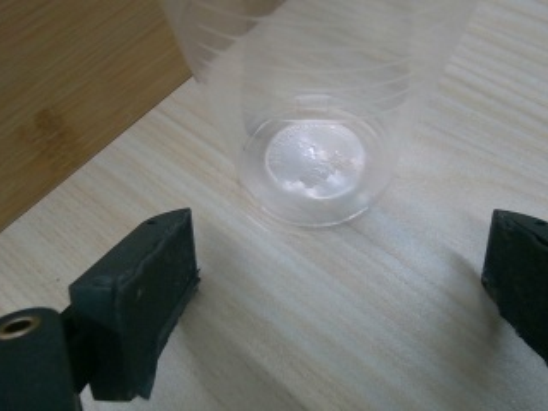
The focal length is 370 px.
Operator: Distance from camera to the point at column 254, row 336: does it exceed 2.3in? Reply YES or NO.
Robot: YES
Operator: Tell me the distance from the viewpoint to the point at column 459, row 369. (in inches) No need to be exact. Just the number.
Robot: 3
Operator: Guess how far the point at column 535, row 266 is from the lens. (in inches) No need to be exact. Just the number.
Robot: 3
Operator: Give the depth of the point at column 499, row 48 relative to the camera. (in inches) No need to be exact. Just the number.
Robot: 6
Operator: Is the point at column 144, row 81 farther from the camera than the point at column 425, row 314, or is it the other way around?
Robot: point at column 144, row 81
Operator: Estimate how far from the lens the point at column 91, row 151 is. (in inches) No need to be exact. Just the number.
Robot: 5
